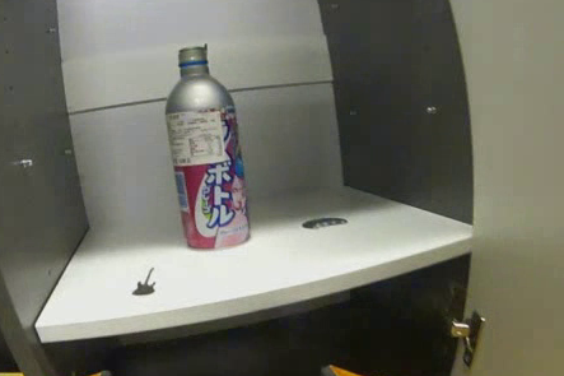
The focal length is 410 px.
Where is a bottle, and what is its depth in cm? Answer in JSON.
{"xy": [203, 121], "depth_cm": 32.6}
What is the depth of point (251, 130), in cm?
49.8
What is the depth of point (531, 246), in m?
0.218
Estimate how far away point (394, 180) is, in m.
0.401
